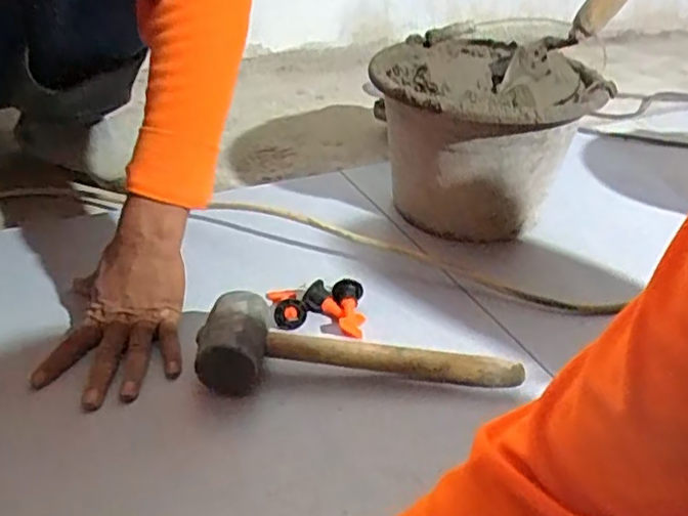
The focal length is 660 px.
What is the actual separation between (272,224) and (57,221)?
29.5 centimetres

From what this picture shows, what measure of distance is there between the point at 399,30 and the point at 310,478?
125.1cm

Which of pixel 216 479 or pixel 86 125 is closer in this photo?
pixel 216 479

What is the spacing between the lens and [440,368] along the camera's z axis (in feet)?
1.989

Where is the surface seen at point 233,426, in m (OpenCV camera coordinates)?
(-0.096, 0.148, 0.577)

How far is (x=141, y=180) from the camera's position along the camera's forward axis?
0.613 meters

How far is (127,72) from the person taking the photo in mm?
822

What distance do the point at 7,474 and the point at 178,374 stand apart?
0.524ft

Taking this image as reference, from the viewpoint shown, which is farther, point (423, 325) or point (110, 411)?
point (423, 325)

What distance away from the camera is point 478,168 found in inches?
30.27

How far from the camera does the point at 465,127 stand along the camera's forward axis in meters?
0.729

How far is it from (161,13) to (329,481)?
1.451ft

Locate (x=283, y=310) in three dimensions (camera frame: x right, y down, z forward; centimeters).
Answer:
(-6.2, 5.4, 67.0)

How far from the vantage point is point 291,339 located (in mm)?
608

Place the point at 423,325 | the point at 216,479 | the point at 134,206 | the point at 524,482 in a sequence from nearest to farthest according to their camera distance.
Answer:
1. the point at 524,482
2. the point at 216,479
3. the point at 134,206
4. the point at 423,325

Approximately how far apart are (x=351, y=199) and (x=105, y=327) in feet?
1.402

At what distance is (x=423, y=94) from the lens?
29.24 inches

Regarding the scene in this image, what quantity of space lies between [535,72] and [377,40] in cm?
83.0

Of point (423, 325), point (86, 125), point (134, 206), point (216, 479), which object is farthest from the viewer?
point (86, 125)

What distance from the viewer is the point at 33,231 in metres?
0.847

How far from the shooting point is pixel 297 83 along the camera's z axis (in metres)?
1.431

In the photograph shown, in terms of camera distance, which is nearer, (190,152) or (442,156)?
(190,152)

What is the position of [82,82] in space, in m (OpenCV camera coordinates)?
(-0.316, -0.212, 0.796)
